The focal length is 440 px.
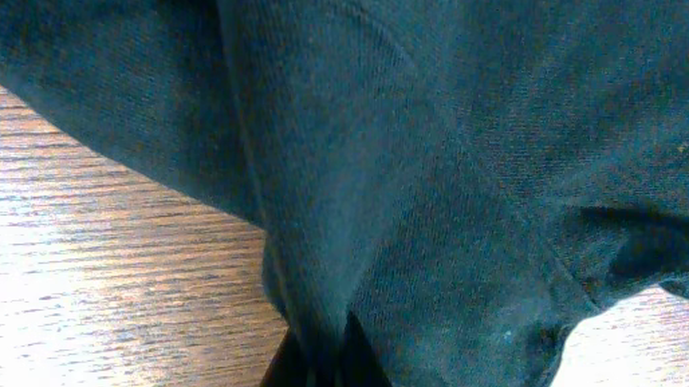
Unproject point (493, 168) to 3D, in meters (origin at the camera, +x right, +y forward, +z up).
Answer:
(0.032, 0.093, 0.005)

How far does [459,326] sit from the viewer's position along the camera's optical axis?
10.6 centimetres

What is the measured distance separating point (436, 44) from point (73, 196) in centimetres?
7.1

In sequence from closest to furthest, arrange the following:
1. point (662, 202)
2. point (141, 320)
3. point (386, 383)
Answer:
point (386, 383) < point (141, 320) < point (662, 202)

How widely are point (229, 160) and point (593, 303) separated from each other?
0.097 m

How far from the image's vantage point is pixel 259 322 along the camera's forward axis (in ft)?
0.307

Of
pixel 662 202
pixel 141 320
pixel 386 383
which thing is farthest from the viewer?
pixel 662 202

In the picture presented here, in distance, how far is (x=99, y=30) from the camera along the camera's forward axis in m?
0.066

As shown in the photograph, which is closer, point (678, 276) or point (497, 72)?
point (497, 72)

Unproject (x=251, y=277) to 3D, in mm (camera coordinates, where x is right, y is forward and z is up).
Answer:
(-19, 89, -17)

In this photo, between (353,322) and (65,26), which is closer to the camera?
(65,26)

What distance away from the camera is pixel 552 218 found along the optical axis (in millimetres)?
102

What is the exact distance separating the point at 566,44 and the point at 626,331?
85 millimetres

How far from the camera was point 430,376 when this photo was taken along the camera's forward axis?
4.36 inches

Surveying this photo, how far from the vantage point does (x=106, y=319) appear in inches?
3.35

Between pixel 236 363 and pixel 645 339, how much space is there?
115mm

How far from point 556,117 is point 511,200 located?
2.0 cm

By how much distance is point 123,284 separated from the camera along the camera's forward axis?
0.273ft

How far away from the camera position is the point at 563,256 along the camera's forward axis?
0.105 metres

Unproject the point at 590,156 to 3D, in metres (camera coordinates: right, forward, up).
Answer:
(0.055, 0.098, 0.008)

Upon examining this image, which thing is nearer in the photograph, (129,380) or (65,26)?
(65,26)

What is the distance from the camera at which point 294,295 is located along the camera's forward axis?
0.283ft
